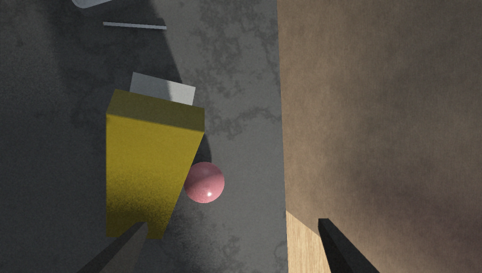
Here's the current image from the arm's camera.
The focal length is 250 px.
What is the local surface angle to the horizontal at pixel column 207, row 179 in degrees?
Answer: 23
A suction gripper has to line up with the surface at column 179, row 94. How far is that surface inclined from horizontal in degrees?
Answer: 0
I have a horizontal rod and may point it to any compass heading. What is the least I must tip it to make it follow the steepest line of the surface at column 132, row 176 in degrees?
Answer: 43
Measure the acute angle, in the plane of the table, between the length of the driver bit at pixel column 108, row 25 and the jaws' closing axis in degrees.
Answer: 0
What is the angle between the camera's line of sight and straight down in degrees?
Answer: 19
